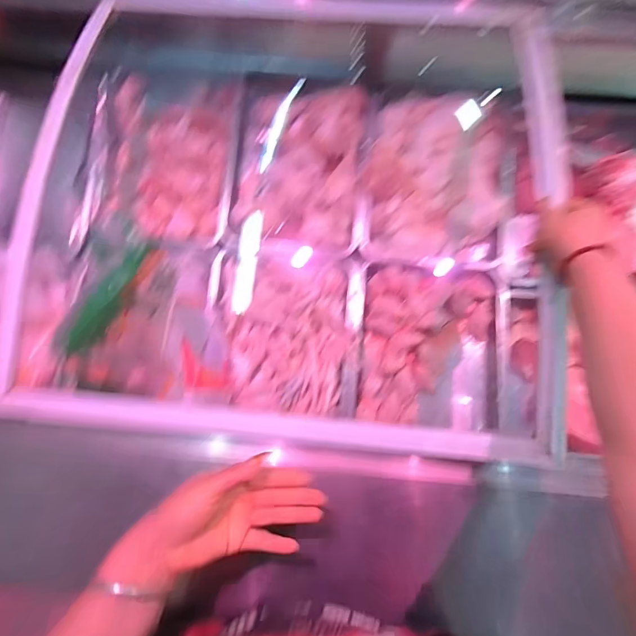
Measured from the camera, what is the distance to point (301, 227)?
78.2 cm

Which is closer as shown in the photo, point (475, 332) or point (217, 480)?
point (217, 480)

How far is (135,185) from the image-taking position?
0.810 meters

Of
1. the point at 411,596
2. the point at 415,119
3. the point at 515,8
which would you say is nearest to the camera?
the point at 411,596

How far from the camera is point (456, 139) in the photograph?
0.766 meters

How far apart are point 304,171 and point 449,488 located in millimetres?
645

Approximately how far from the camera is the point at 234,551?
0.375 metres

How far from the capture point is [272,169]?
80.6 centimetres

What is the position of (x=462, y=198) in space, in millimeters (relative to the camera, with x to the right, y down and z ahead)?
(299, -247, 784)

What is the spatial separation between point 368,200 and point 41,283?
2.198 ft

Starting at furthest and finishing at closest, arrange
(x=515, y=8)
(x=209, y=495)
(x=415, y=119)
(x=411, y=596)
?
(x=415, y=119) > (x=515, y=8) > (x=411, y=596) > (x=209, y=495)

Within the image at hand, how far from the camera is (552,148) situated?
519mm

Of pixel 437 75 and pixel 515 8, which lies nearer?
pixel 515 8

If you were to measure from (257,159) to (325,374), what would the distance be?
477mm

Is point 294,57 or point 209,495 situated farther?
point 294,57

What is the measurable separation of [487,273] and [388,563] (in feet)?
1.777

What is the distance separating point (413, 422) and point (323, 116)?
65.2 centimetres

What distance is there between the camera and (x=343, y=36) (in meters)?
0.761

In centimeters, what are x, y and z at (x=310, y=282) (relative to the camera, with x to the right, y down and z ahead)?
(-1.4, -7.2, 76.0)

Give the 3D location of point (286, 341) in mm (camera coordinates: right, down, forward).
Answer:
(-61, 46, 742)

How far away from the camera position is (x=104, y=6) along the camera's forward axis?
25.52 inches

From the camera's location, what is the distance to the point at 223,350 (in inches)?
29.74

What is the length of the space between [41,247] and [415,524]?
2.721 feet
